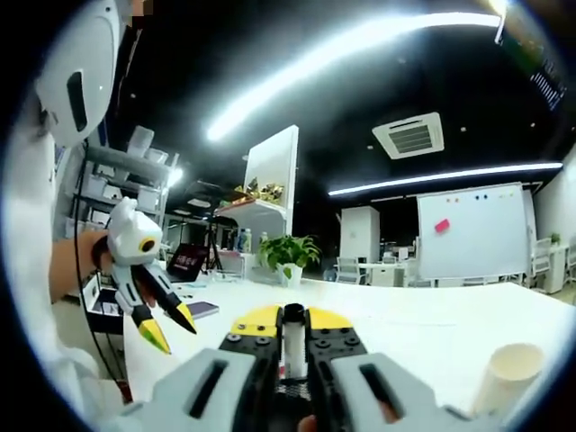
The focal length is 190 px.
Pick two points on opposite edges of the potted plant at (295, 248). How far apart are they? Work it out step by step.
Actual size ≈ 29.7 cm
Opposite edges: (273, 270), (308, 236)
Size in pixels = √((308 − 273)² + (270 − 236)²) = 49 px
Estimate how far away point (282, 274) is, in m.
1.068
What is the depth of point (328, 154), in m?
3.289
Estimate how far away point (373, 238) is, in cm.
571.1
